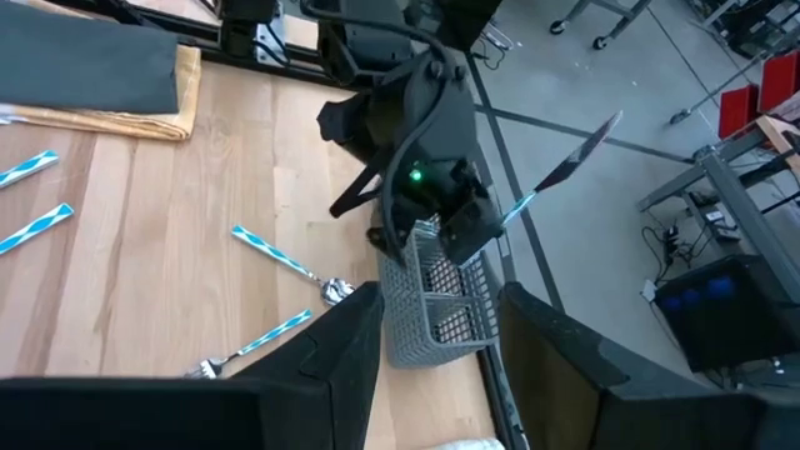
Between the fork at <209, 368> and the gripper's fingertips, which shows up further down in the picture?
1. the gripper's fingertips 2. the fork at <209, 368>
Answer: 2
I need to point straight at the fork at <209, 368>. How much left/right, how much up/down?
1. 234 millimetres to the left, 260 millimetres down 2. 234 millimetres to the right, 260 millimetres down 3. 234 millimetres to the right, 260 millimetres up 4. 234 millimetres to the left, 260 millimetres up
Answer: 1
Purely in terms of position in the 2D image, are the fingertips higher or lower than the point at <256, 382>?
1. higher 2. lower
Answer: 1
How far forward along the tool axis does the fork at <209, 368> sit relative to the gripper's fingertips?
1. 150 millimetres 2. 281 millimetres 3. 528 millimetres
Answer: 2
